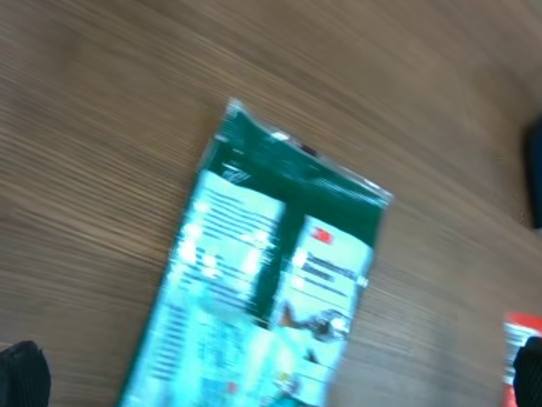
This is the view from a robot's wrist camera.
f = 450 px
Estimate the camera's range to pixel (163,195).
It's about 9.9in away.
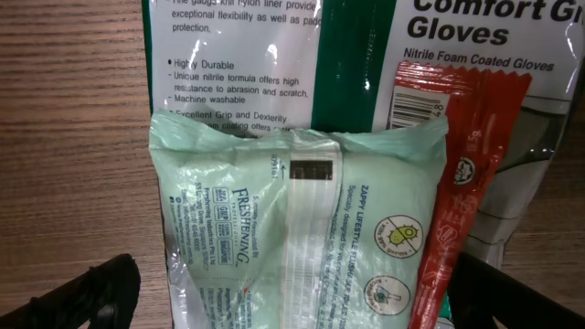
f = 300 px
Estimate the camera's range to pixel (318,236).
It's about 3.3in away.
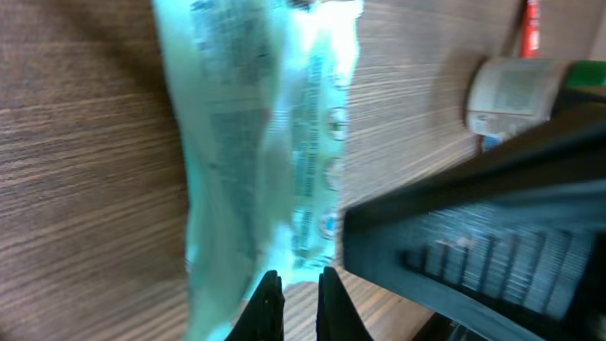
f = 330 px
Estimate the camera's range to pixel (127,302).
It's about 4.6in away.
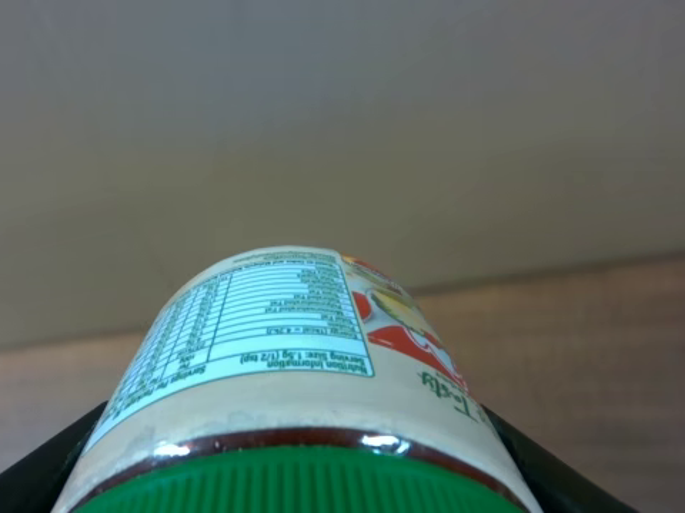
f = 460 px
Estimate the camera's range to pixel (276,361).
It's about 2.6in away.
